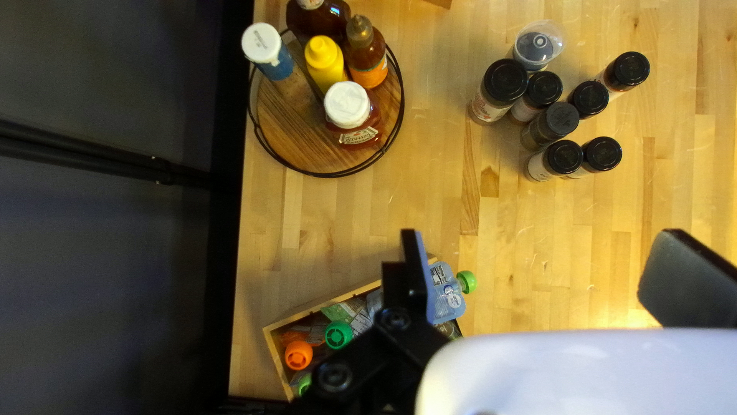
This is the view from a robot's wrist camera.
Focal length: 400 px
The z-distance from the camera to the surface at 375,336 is 106 millimeters.
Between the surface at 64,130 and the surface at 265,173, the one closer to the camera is the surface at 64,130.
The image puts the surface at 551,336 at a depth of 81 millimeters.
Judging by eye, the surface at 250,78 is 653 millimeters from the camera.
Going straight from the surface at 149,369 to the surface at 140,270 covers 174 millimeters.
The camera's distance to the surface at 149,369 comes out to 688 millimeters.
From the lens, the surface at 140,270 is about 659 millimeters away.
